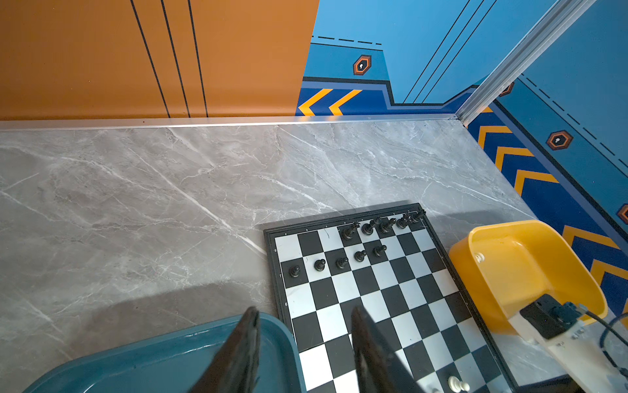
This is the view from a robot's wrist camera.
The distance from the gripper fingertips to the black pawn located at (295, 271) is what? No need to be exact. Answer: 22 cm
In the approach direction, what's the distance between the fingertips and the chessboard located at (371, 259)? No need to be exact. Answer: 21 cm
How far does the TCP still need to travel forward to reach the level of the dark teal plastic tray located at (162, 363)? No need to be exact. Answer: 8 cm
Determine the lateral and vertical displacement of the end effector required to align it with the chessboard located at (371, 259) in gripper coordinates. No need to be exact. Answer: 11 cm right, then 17 cm down
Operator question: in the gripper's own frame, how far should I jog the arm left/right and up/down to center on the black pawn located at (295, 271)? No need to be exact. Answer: 1 cm left, then 14 cm down
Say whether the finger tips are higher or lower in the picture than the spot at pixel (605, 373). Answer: higher
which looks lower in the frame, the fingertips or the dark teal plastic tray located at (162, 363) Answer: the dark teal plastic tray located at (162, 363)
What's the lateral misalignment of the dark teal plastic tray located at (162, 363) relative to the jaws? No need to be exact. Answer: 16 cm left
